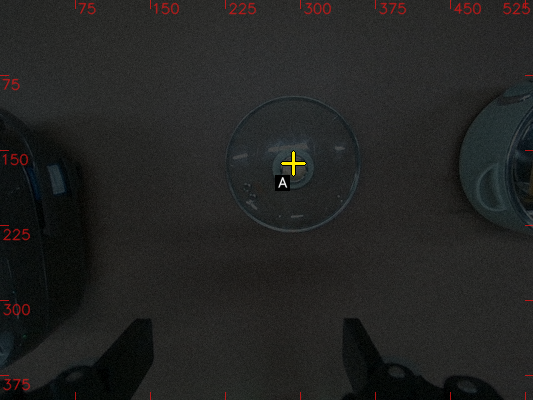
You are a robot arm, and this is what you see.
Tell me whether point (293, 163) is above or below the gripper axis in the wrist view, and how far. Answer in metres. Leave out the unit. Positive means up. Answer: +0.095
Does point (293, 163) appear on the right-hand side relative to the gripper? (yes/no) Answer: yes
